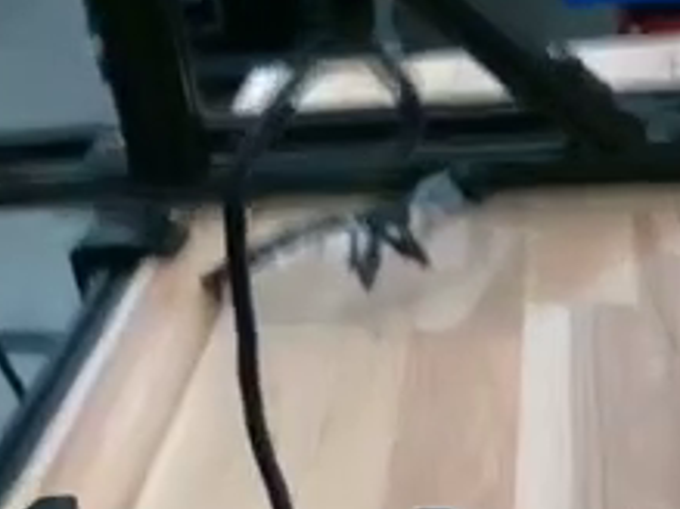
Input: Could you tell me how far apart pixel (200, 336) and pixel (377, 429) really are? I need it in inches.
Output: About 4.0 in.
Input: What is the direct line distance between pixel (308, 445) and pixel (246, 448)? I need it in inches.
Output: About 0.9 in.
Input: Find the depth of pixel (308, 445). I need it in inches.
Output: About 14.8 in.
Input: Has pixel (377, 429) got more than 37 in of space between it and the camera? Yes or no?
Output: No.
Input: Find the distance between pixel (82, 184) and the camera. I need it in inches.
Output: About 21.8 in.
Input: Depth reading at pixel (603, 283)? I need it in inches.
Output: About 17.6 in.
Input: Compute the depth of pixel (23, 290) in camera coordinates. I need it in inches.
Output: About 75.9 in.
